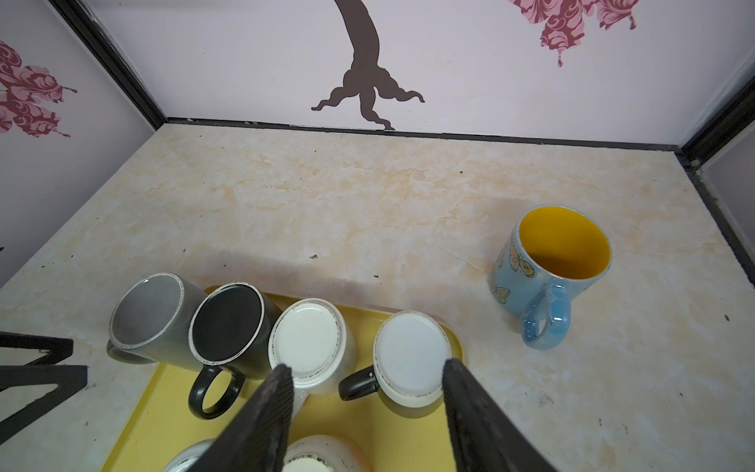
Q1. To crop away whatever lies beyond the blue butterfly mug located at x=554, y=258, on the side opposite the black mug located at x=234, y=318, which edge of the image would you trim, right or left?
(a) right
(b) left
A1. (a)

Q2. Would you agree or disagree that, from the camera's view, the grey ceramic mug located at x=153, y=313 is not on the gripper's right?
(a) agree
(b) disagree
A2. (a)

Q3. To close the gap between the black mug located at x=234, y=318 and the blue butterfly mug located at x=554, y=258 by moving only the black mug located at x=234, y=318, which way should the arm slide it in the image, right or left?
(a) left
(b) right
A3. (b)

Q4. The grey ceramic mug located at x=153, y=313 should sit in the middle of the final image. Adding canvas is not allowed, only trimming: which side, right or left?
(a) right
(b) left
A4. (a)

